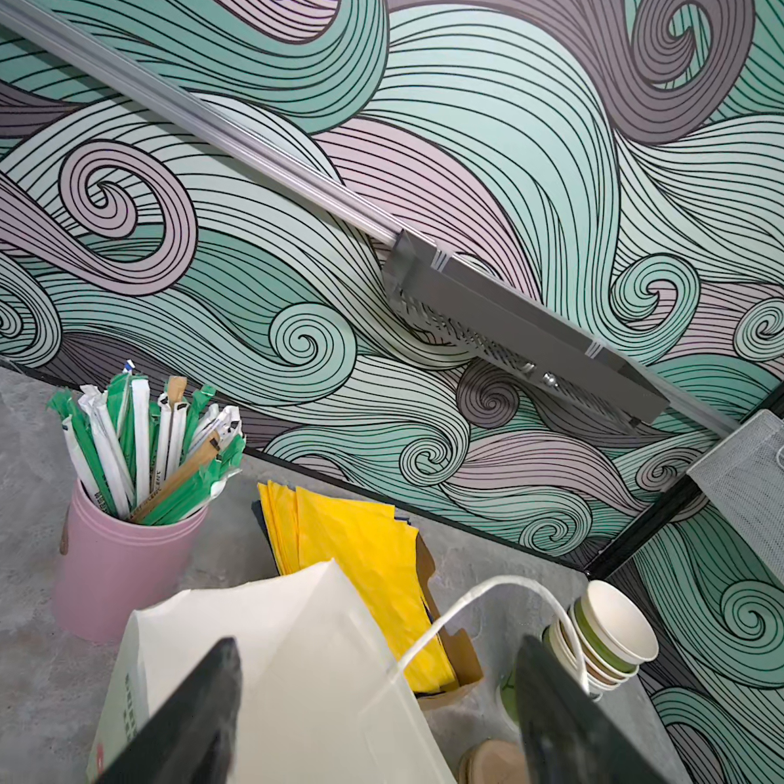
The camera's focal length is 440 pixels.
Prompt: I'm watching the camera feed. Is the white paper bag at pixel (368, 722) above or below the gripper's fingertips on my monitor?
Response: below

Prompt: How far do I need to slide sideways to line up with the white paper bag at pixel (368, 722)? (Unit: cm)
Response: left by 0.3 centimeters

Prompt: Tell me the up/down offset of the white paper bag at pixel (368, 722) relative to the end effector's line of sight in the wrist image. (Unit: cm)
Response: down by 15.5 centimeters

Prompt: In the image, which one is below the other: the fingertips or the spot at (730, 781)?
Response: the spot at (730, 781)

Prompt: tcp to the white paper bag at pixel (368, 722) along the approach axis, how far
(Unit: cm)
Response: 7.4 centimeters

